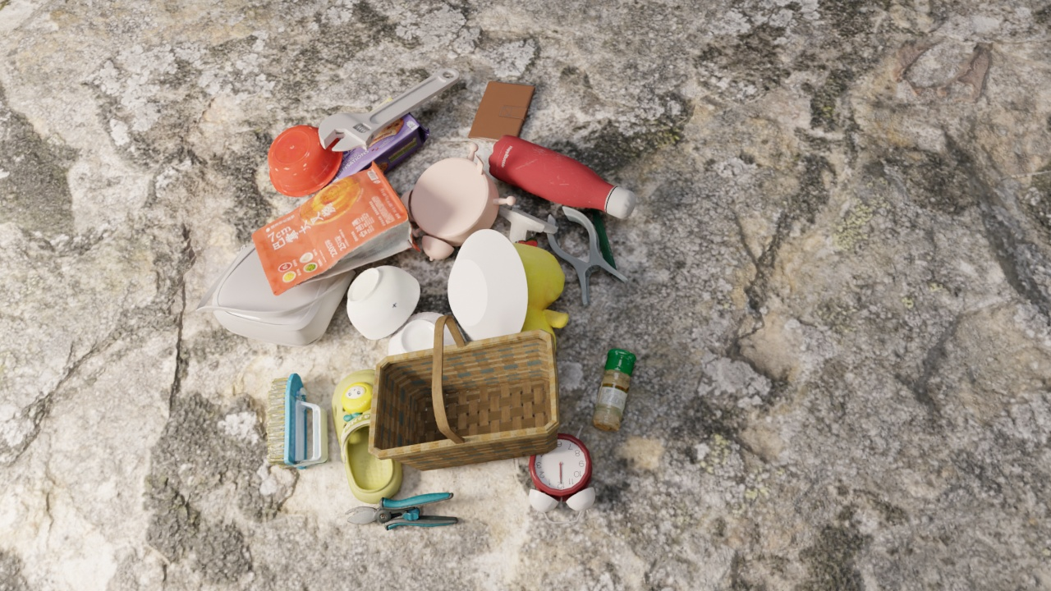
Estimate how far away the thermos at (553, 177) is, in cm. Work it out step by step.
Opposite edges: (492, 151), (633, 209)
Real size across the line of sight: about 23.5 cm
Apparent size = sqrt((633 - 492)^2 + (209 - 151)^2) = 152 px
Focal length: about 750 px
Depth = focal length * real size / apparent size = 750 * 23.5 / 152 = 116.0 cm
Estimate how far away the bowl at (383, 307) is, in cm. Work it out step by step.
Opposite edges: (383, 265), (383, 338)
Real size across the line of sight: about 10.6 cm
Apparent size = 338 - 265 = 73 px
Depth = focal length * real size / apparent size = 750 * 10.6 / 73 = 108.9 cm
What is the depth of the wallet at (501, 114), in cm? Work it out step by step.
Opposite edges: (512, 83), (493, 140)
Real size across the line of sight: about 10.1 cm
Apparent size = sqrt((512 - 493)^2 + (140 - 83)^2) = 60 px
Depth = focal length * real size / apparent size = 750 * 10.1 / 60 = 126.2 cm
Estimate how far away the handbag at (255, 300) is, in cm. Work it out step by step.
Opposite edges: (215, 282), (334, 313)
Real size across the line of sight: about 18.8 cm
Apparent size = sqrt((334 - 215)^2 + (313 - 282)^2) = 123 px
Depth = focal length * real size / apparent size = 750 * 18.8 / 123 = 114.6 cm
